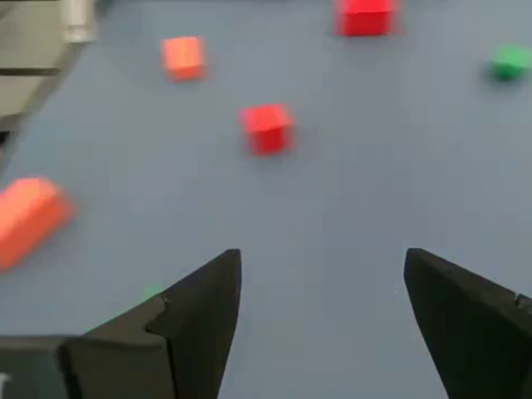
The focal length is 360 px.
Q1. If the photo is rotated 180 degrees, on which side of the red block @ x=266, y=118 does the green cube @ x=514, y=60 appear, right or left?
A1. left

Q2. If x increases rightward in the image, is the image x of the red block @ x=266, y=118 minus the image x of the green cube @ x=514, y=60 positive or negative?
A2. negative

